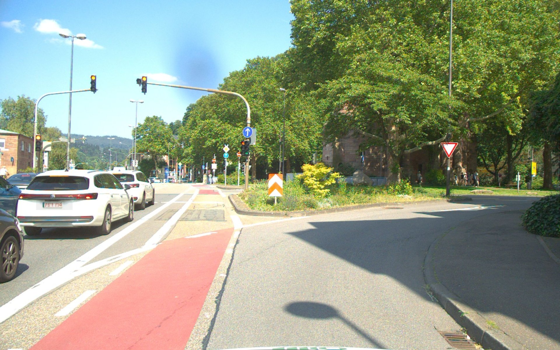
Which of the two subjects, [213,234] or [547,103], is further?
[547,103]

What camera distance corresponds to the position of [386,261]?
818cm

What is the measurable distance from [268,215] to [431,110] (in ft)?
35.9

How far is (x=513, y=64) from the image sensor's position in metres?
38.0

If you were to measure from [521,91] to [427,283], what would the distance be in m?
35.6

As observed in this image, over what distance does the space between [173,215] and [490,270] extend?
11.2 metres

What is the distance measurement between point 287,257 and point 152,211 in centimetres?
1038

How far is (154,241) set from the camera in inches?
404

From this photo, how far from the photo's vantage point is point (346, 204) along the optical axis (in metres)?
18.7

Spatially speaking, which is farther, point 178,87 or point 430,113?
point 178,87

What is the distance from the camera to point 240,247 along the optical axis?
955 centimetres

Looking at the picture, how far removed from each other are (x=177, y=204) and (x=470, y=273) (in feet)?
52.9

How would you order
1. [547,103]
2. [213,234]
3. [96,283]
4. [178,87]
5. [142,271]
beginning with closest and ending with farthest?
[96,283] < [142,271] < [213,234] < [547,103] < [178,87]

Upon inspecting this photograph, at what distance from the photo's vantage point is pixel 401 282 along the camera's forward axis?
673 centimetres

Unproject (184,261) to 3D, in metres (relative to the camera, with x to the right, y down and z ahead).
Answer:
(-1.71, 1.46, 8.08)

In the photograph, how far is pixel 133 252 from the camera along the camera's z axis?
8.87 m

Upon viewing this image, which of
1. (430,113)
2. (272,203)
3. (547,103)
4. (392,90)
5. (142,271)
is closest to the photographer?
(142,271)

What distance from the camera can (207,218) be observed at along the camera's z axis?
15.1 metres

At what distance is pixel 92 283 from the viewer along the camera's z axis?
21.1 feet

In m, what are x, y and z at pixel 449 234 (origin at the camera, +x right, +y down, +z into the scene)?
(3.88, 1.39, 11.06)

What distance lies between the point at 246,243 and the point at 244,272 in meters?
2.71

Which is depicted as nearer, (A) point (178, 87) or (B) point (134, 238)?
(B) point (134, 238)

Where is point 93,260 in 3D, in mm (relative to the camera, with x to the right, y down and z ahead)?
(-3294, 1462, 8133)
